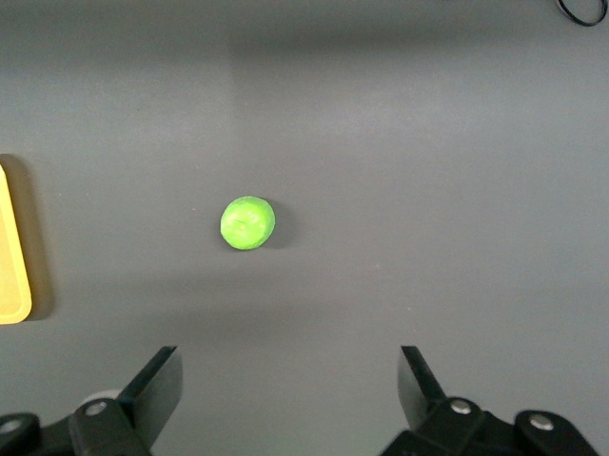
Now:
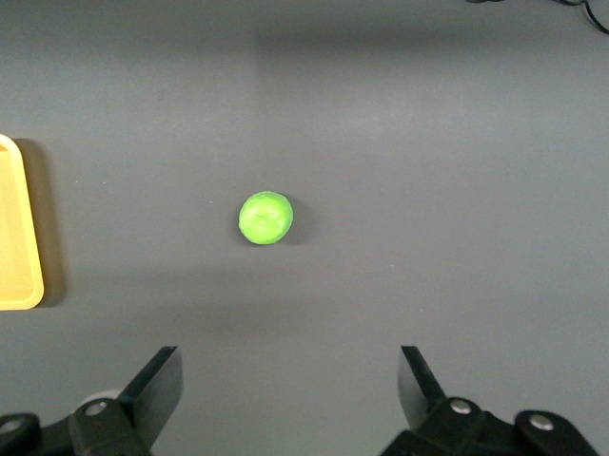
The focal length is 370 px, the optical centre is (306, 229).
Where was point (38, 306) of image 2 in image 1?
[27, 319]
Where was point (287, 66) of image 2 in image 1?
[263, 70]
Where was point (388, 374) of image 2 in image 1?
[379, 374]
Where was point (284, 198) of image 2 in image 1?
[266, 202]
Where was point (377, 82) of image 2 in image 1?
[353, 82]
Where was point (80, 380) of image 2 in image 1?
[72, 391]
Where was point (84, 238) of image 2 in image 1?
[70, 250]
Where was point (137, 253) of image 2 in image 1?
[123, 262]
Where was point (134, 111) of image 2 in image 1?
[113, 122]
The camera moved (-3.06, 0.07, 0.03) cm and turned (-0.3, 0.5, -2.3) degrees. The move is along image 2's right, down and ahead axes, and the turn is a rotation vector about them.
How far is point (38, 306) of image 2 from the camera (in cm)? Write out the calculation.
Match in image 1: (27, 319)
Lens distortion: small
With the camera's turn undone = (27, 319) rotated by (0.3, -0.5, 2.3) degrees = (19, 306)
Shift in x = 19 − 38 = -19 px
Pixels from centre = 19 − 306 = -287 px
Depth = (focal length × move right − pixels from centre × move ahead) / shift = (370 × (-3.06) − (-287) × 0.03) / (-19) = (-1132.2 − (-8.61)) / (-19) = -1123.59 / (-19) = 59.1 cm
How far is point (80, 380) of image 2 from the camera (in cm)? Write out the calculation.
Match in image 1: (72, 391)
Lens distortion: small
With the camera's turn undone = (72, 391) rotated by (0.3, -0.5, 2.3) degrees = (62, 380)
Shift in x = 62 − 80 = -18 px
Pixels from centre = 62 − 306 = -244 px
Depth = (focal length × move right − pixels from centre × move ahead) / shift = (370 × (-3.06) − (-244) × 0.03) / (-18) = (-1132.2 − (-7.32)) / (-18) = -1124.88 / (-18) = 62.5 cm
